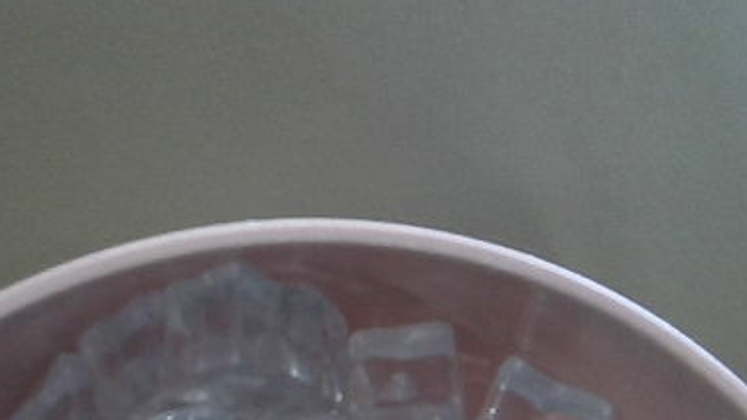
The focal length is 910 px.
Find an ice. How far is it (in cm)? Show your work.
Location: (401, 371)
Edges: (345, 376), (457, 373)
Apparent size = √((457 − 345)² + (376 − 373)²) = 112 px
Actual size ≈ 2.3 cm
Depth = focal length × actual size / apparent size = 910 × 2.3 / 112 = 18.7 cm
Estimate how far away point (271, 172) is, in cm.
23.3
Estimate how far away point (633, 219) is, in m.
0.240
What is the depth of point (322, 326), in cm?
17.4
